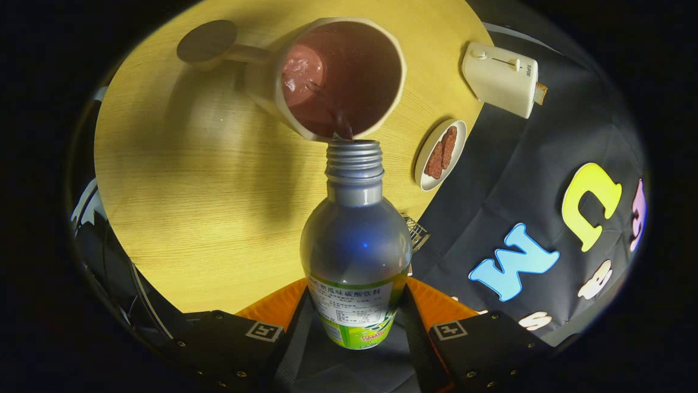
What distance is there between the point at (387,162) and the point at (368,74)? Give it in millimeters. Close to 243 millimeters.
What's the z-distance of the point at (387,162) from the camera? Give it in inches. Roughly 14.4 inches.
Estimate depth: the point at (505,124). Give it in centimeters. It's 49.9 centimeters away.
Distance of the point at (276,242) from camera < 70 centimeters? Yes.
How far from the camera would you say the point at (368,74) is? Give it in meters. 0.133 meters, roughly.
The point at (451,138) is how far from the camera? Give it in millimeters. Maybe 421 millimeters.
